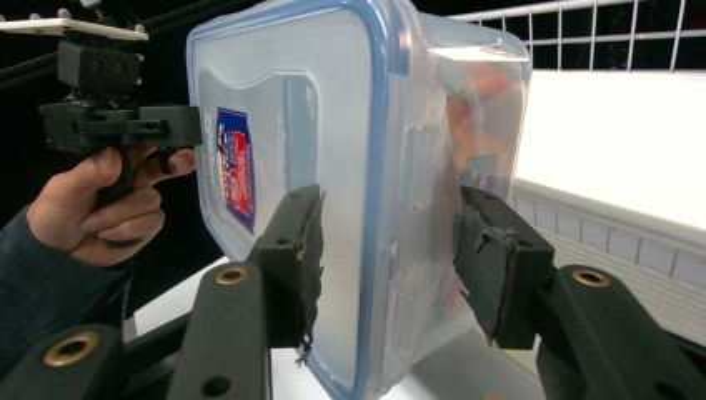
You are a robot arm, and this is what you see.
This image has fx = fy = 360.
Estimate the distance from the camera to point 292,305. Report lengths in mm. Answer: around 74 mm
quick check: point 40,285 or the box located at 333,150 closer to cam? It may not be in the frame, in which case answer N/A. Answer: the box located at 333,150
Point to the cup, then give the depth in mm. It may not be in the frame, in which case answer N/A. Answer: N/A
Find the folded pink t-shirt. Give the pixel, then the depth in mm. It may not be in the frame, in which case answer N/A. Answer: N/A
